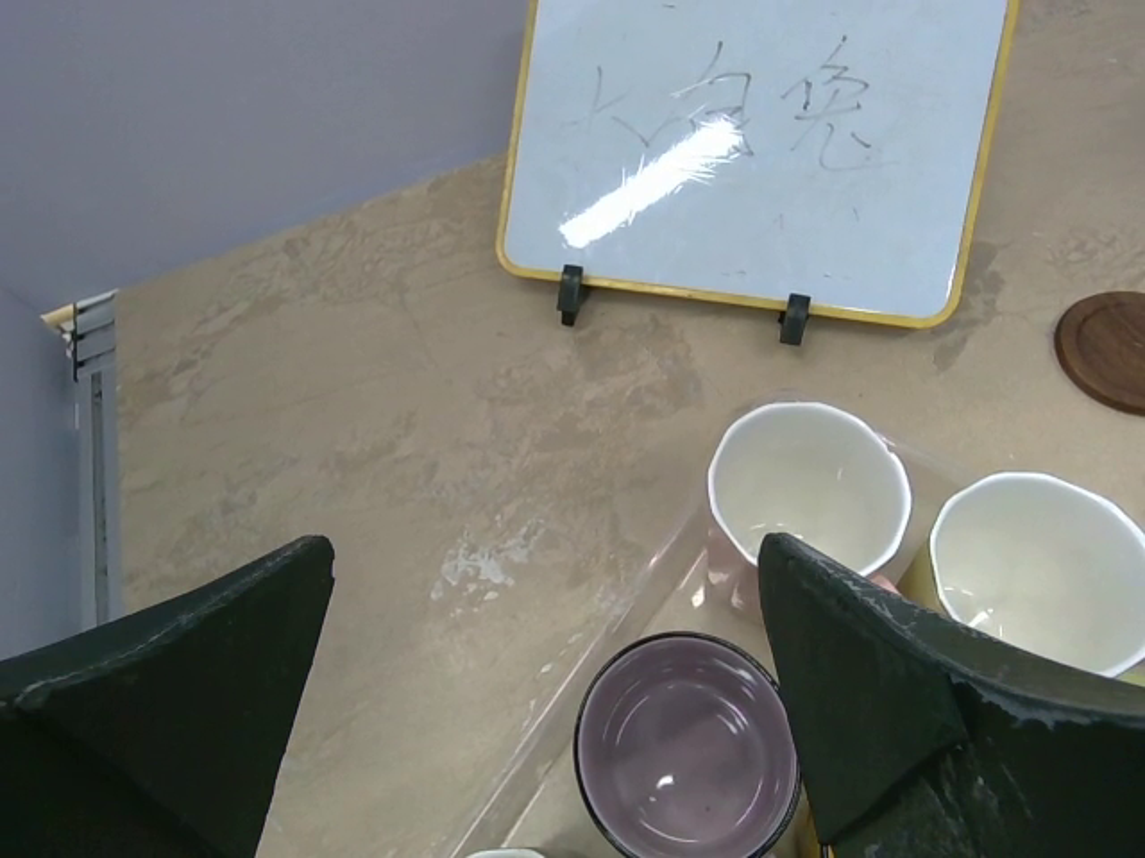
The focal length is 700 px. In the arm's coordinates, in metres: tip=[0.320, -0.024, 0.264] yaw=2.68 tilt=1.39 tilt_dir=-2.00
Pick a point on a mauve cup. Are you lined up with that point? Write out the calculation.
Mauve cup: at (687, 742)
Going straight down, the gripper lands at: (619, 704)
Error right in the picture ≈ 0.026 m
Error up in the picture ≈ -0.013 m
Picture right, in the arm's axes = (cos(yaw), sin(yaw)) = (cos(2.68), sin(2.68)) = (-0.895, 0.445)
Picture up, in the arm's axes = (-sin(yaw), cos(yaw)) = (-0.445, -0.895)
Move = error right × picture right + error up × picture up = 0.026 × (-0.895, 0.445) + (-0.013) × (-0.445, -0.895) = (-0.017, 0.023) m
Target = tip + move = (0.320, -0.024) + (-0.017, 0.023) = (0.303, -0.001) m
Distance to move = √((-0.017)² + 0.023²) = 0.029 m
Lined up (within 0.02 m)? 0.029 ≥ 0.02, so no
